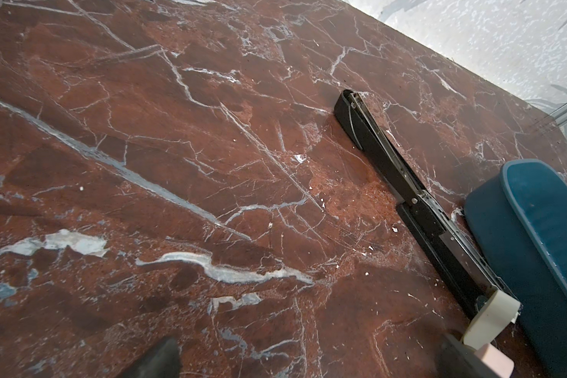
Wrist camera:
Quick one: lateral offset from the jaws to the blue tub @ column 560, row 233? Roughly is fine.

35cm right

Question for the scene: gripper goes 10cm ahead in its facing direction — is the blue tub still beyond it? Write 1 for yes and 0 for no.

1

